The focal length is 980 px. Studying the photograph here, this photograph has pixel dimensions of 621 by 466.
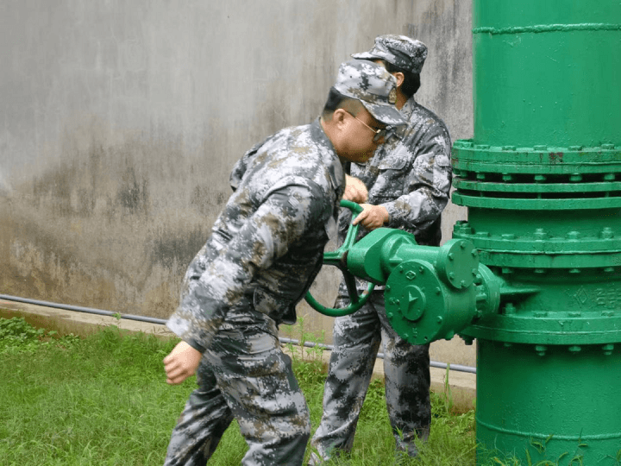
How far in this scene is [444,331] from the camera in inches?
123

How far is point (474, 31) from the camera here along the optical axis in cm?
336

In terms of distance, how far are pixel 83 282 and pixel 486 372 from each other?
4515 mm

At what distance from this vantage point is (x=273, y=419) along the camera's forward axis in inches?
129

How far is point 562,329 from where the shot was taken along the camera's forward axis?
318 cm

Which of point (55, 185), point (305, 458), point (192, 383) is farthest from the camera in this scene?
point (55, 185)

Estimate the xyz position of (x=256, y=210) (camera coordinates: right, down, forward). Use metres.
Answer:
(-0.17, -0.07, 3.12)

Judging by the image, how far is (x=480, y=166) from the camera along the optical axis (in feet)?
10.7

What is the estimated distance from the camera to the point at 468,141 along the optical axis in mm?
3443

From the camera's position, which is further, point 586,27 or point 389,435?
point 389,435

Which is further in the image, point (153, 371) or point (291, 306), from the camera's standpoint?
point (153, 371)

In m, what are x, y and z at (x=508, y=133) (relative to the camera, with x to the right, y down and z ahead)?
(0.65, -0.33, 3.21)

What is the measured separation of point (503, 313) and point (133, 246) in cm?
418

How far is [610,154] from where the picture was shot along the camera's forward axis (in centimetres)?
313

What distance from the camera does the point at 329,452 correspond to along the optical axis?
14.1 ft

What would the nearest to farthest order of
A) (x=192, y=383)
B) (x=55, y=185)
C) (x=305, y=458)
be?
(x=305, y=458) < (x=192, y=383) < (x=55, y=185)

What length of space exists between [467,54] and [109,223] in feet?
9.88

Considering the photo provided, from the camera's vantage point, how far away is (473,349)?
5.59 meters

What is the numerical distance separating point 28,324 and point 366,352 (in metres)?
3.72

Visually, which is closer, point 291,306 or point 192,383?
point 291,306

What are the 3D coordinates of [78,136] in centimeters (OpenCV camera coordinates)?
(-170, -70, 718)

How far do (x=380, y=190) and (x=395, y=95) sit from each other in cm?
100

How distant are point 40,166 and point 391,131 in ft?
15.1
